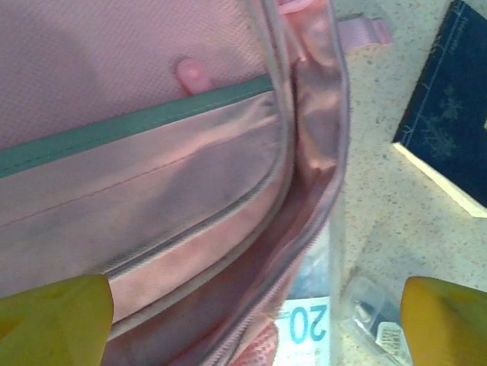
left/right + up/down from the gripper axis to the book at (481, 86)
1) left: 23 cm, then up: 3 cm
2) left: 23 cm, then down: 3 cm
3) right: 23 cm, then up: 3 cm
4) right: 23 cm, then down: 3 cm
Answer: 4)
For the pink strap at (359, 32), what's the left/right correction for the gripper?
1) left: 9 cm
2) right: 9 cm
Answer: 2)
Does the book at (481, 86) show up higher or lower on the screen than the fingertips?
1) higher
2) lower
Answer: 1)
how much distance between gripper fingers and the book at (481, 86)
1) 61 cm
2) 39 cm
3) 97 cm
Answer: 2)
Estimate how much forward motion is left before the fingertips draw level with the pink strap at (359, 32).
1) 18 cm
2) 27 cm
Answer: 2)
